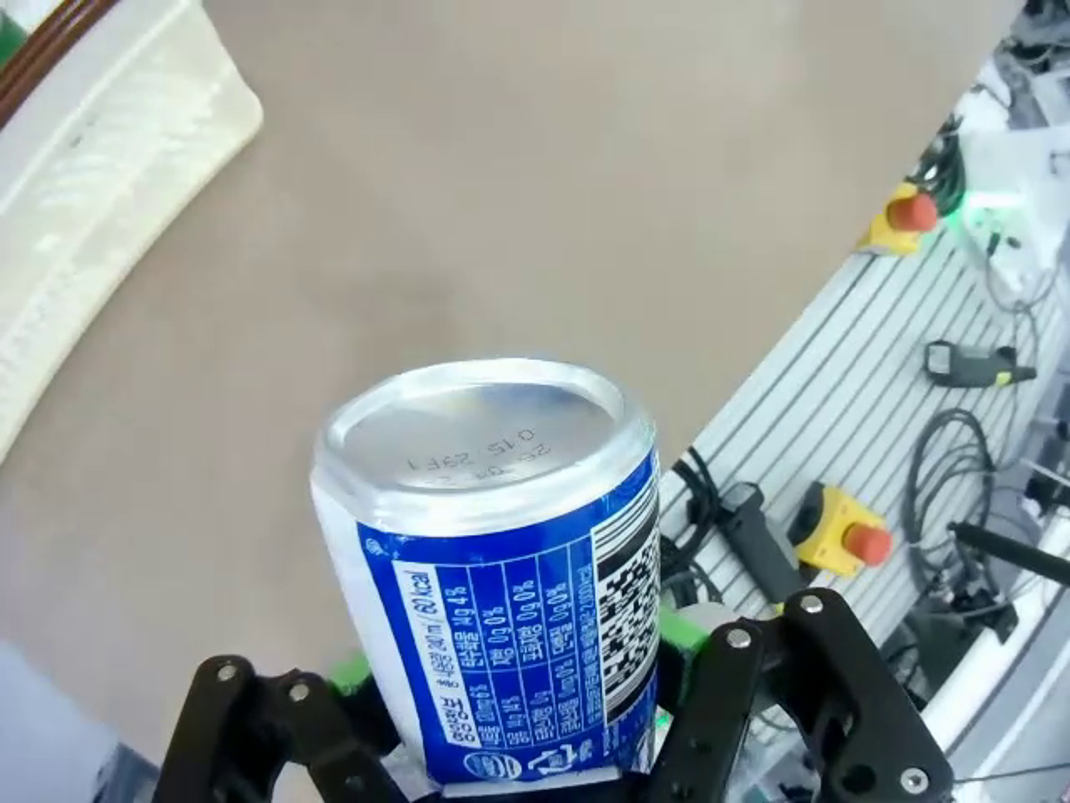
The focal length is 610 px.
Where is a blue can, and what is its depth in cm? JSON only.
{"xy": [504, 571], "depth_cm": 8.1}
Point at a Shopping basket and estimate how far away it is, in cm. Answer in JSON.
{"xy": [101, 201], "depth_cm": 20.4}
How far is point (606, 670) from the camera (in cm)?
9.3
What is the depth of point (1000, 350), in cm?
63.6
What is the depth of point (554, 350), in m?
0.367
